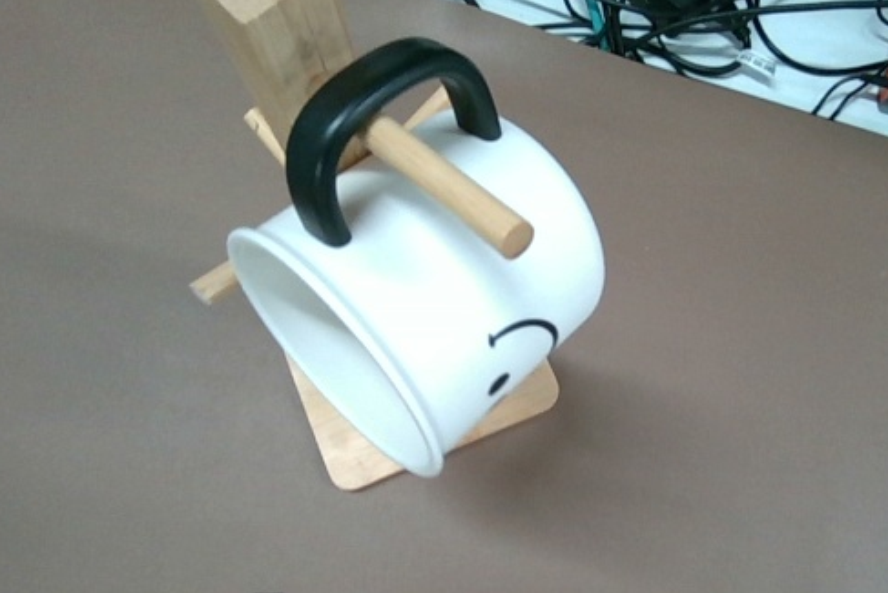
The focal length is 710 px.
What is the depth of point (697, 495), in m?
0.480
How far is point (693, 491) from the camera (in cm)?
48.0
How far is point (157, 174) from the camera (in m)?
0.506
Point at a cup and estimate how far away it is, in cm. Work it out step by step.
Location: (411, 323)
Edges: (294, 126), (535, 367)
Span in pixels = sqrt((535 - 294)^2 + (367 - 126)^2) = 341 px
Physical span ≈ 9.9 cm
Distance from the camera = focal length * physical span / span in pixels = 710 * 9.9 / 341 = 20.6 cm
